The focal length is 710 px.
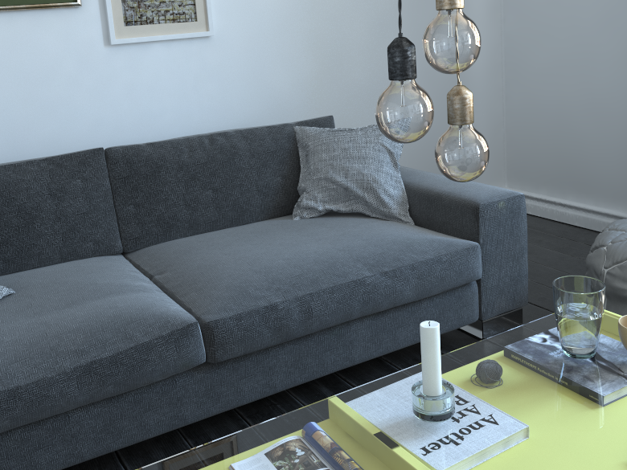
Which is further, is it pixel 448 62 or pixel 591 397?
pixel 591 397

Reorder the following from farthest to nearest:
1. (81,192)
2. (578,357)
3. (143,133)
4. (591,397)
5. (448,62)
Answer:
(591,397)
(143,133)
(81,192)
(578,357)
(448,62)

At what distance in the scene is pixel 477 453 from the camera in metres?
11.0

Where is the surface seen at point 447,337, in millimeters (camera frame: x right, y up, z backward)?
(458, -349, -2481)

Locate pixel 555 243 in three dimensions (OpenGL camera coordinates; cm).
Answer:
(113, -4, -333)

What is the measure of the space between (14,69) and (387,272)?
1559 mm

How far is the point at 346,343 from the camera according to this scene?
2.12 meters

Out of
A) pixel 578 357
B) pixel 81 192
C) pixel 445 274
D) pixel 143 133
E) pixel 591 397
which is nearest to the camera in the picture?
pixel 578 357

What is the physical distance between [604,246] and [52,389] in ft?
5.69

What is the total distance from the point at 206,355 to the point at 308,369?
0.33 metres

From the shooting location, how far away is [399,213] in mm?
2566

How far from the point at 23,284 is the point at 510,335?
36.2 ft

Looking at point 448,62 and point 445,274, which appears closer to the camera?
point 448,62

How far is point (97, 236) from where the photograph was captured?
240cm

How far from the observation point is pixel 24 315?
6.30ft

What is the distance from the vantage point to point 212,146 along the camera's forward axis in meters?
2.60

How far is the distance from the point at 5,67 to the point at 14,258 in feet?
2.47

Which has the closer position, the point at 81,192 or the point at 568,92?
the point at 81,192

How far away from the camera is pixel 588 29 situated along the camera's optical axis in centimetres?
324

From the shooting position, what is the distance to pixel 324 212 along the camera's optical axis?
104 inches

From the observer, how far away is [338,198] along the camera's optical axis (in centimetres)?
262

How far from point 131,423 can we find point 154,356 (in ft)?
0.62

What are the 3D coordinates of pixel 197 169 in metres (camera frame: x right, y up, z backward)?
(-0.42, 0.24, -2.55)
